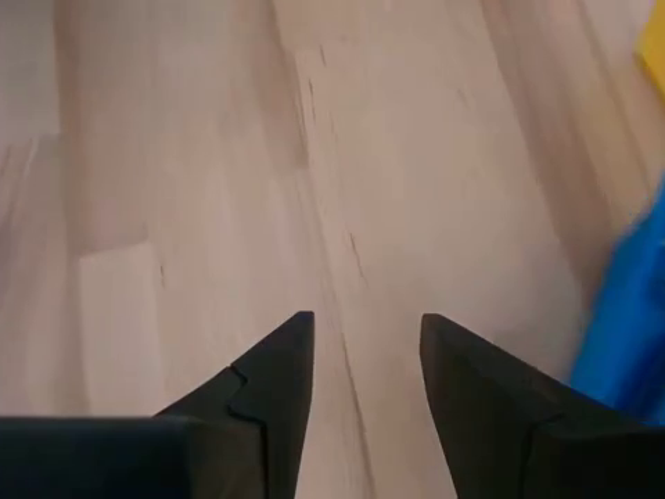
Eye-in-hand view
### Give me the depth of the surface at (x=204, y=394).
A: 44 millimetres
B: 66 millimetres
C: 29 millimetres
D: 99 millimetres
B

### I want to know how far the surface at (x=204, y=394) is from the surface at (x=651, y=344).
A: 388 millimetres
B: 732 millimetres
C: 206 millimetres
C

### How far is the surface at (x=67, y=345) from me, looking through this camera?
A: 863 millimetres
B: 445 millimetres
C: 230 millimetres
C

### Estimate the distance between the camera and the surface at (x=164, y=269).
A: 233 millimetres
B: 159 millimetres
A

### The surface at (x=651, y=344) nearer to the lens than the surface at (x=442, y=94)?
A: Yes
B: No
A

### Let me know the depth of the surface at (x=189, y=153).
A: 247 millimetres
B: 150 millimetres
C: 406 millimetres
A

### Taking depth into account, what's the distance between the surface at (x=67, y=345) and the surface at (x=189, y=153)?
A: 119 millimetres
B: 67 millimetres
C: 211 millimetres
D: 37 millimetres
A

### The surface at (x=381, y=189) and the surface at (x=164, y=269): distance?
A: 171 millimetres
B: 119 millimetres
B

